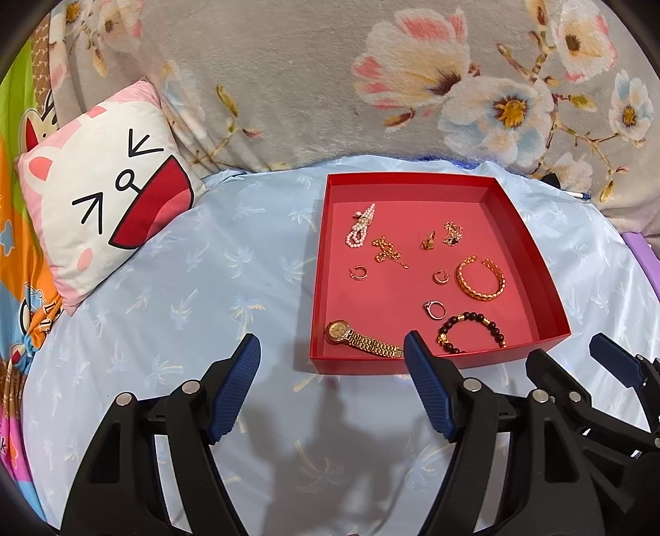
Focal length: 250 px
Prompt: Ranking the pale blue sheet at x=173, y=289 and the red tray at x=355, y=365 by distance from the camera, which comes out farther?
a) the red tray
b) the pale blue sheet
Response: b

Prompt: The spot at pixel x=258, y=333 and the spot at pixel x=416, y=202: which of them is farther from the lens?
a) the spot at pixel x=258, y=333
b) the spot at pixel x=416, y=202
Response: b

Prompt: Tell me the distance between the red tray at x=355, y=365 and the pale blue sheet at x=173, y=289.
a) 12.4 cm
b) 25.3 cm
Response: b

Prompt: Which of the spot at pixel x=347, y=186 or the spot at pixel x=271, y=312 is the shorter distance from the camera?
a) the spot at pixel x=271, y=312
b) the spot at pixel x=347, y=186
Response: a

